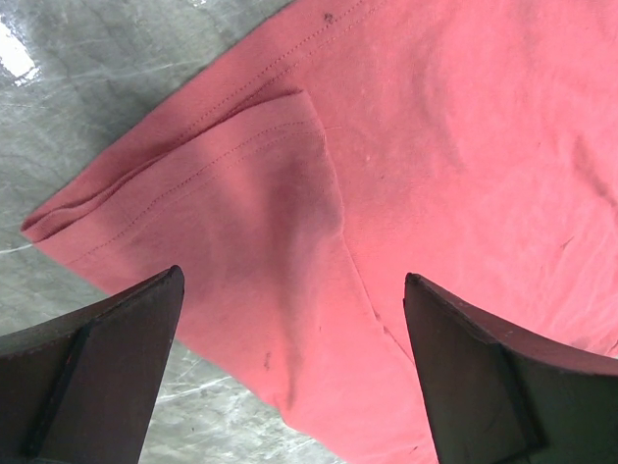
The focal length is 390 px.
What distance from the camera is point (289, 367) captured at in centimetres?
27.7

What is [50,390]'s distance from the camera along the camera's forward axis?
2.90 inches

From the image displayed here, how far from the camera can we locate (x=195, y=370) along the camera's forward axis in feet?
0.797

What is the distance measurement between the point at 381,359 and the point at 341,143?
199mm

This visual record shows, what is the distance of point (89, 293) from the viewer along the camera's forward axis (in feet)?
0.610

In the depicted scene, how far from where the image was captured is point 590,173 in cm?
28.7

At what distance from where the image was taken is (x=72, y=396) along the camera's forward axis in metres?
0.080

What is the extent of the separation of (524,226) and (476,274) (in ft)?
0.167

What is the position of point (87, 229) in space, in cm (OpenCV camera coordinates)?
(-9.5, -0.1, 16.3)

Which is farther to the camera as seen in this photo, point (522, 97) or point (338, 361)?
point (338, 361)

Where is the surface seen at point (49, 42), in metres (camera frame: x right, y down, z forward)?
(-0.089, -0.065, 0.130)

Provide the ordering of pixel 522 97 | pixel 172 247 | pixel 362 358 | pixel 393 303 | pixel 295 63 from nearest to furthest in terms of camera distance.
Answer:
1. pixel 295 63
2. pixel 172 247
3. pixel 522 97
4. pixel 393 303
5. pixel 362 358

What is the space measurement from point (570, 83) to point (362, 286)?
178 mm

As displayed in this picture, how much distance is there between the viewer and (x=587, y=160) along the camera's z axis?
27.8 centimetres

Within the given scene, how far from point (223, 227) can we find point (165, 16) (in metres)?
0.094

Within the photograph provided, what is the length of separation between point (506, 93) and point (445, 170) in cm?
5.3

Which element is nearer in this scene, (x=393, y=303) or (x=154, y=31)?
(x=154, y=31)

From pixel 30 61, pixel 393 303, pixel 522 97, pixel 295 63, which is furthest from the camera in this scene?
pixel 393 303

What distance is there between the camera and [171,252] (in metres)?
0.190

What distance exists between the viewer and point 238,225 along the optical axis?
0.197 meters

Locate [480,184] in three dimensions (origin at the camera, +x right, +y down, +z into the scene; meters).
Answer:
(0.111, -0.031, 0.248)

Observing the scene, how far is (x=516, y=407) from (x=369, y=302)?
0.202m

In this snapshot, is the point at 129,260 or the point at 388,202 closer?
the point at 129,260
